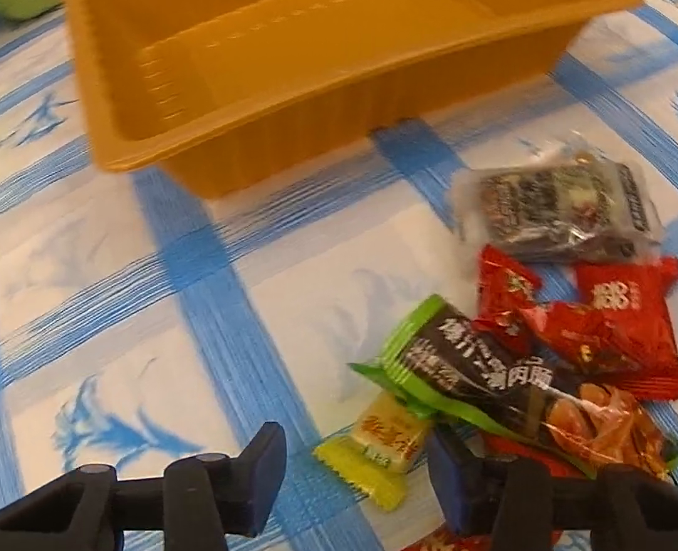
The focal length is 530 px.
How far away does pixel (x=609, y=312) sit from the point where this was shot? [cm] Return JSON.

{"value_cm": 17.2}

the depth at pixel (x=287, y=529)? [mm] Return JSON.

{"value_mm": 164}

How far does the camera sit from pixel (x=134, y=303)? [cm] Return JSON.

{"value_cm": 21.9}

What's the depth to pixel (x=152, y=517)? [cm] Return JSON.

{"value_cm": 8.5}

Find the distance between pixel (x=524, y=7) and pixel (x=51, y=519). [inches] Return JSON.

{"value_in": 13.3}

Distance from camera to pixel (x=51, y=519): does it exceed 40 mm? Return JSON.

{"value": true}

